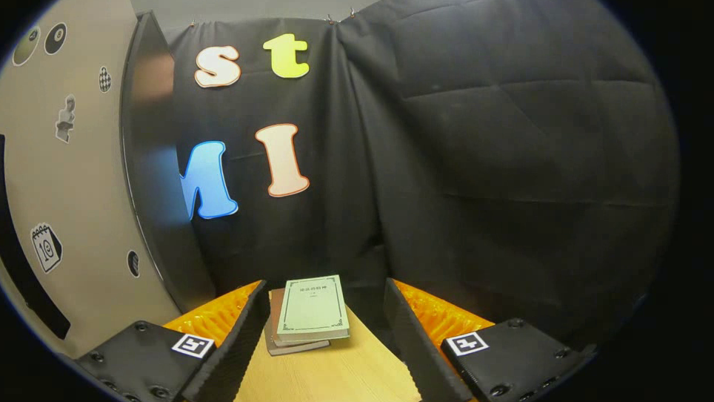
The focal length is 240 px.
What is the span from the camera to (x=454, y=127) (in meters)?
0.65

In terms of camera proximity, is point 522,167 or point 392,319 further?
point 522,167

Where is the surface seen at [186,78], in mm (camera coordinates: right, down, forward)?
(-623, -517, 592)

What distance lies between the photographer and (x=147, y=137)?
31.0 centimetres

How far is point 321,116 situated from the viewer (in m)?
0.81

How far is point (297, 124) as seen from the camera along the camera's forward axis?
0.78 metres

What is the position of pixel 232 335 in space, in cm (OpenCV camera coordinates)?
(-5.1, 6.8, 7.7)

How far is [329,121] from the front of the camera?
0.82 metres

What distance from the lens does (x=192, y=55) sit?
587mm

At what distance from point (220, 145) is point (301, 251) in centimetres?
51.9

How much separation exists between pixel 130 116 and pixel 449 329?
485 millimetres

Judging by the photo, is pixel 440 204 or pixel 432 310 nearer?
pixel 432 310

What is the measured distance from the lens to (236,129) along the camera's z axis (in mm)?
700

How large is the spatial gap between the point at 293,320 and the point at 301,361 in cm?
13.7

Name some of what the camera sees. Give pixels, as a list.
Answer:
- brown book (274, 317)
- light wooden tabletop (324, 388)

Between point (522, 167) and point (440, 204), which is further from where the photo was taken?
point (440, 204)

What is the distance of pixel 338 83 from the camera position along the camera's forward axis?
31.31 inches

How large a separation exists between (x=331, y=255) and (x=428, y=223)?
15.12 inches
